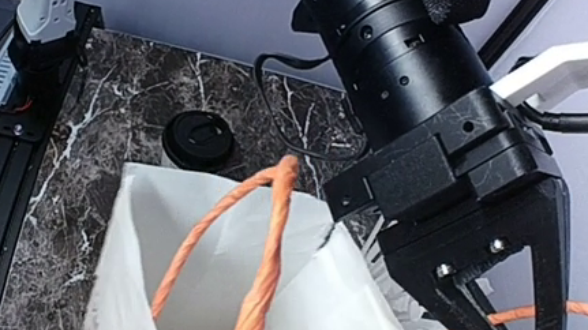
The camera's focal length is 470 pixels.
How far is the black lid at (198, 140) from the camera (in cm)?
55.5
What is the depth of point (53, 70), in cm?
61.9
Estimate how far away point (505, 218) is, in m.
0.125
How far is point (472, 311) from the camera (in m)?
0.140
